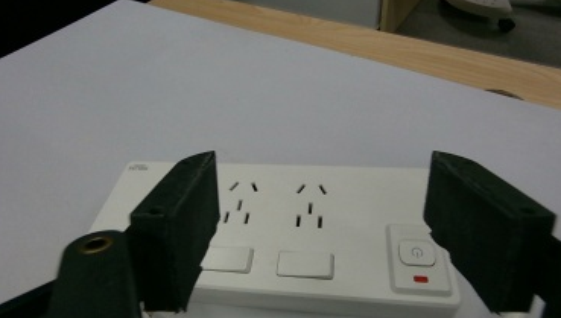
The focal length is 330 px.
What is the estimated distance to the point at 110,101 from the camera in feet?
1.121

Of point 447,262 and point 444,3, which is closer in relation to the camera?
point 447,262

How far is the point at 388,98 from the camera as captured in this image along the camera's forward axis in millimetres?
293

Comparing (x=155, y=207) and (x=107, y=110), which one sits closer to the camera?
(x=155, y=207)

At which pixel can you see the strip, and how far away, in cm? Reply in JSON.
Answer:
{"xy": [306, 235], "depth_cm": 18.7}

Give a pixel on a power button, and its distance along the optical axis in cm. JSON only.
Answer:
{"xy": [417, 256], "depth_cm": 16.8}

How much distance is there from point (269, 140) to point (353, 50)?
183 mm

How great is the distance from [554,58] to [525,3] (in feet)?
1.609

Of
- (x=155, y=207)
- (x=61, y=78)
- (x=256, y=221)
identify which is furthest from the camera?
(x=61, y=78)

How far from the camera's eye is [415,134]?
0.851ft

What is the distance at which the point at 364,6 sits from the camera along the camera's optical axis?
1349 millimetres

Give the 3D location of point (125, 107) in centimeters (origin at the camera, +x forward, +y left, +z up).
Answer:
(33.2, 15.4, 5.2)

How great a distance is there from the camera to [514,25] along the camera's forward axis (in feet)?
4.593

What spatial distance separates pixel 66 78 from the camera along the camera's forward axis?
0.383 meters

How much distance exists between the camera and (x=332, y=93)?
0.306 meters

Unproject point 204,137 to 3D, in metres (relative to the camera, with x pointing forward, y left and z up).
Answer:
(0.287, 0.065, 0.018)

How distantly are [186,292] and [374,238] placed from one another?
12.8cm

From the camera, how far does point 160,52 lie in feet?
1.299

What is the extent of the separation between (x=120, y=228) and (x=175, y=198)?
15.5 centimetres
